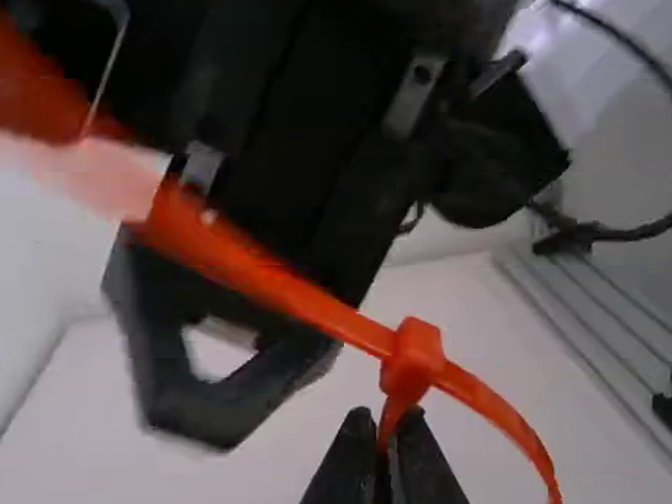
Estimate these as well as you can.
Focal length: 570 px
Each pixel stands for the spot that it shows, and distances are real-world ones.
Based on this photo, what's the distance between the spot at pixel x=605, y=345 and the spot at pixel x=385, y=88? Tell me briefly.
It's about 57.6 cm.
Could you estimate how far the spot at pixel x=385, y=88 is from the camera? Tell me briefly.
Looks like 15.9 cm.
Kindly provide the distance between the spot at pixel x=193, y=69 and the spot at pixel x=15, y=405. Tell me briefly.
They're about 76.0 cm apart.
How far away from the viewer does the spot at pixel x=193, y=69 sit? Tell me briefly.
Somewhere near 14.5 cm.
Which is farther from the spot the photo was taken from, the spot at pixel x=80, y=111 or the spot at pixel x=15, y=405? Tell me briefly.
The spot at pixel x=15, y=405 sits farther back.
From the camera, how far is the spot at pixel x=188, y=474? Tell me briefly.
59.2 cm.
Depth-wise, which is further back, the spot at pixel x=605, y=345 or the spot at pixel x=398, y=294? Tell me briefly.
Probably the spot at pixel x=398, y=294.
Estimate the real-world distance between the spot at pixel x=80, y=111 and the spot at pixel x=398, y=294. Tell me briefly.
Approximately 73.4 cm.
